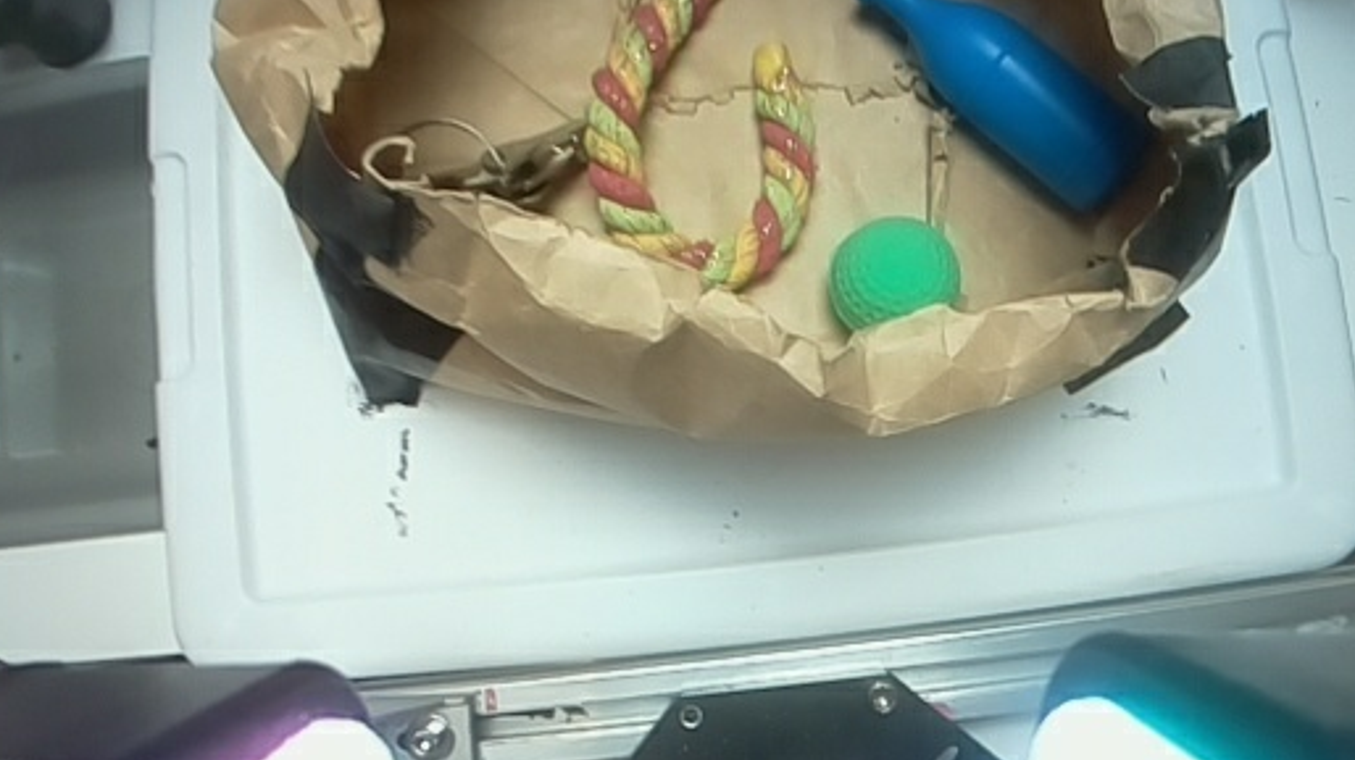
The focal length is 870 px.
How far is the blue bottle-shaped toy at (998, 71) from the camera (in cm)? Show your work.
Actual span ≈ 3.3 cm
Edge pixels: (963, 118), (1029, 32)
Span in pixels = √((1029 - 963)² + (118 - 32)²) = 108 px
Distance = focal length × actual span / span in pixels = 870 × 3.3 / 108 = 26.6 cm
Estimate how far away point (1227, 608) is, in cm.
28.4
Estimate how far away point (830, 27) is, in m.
0.303
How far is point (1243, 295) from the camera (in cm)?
29.3
